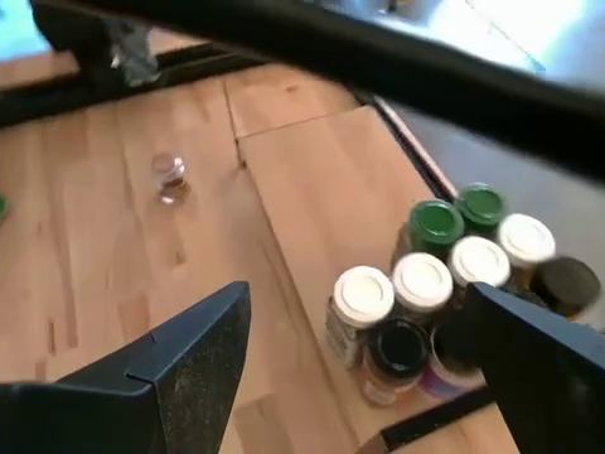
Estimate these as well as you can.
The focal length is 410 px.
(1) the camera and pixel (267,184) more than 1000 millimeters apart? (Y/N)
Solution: N
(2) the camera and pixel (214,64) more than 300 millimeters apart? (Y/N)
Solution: Y
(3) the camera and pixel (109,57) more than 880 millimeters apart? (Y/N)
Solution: N
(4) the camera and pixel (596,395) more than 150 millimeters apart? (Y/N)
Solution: N
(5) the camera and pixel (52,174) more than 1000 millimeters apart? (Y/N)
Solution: N
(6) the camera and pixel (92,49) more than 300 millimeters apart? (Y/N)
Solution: Y
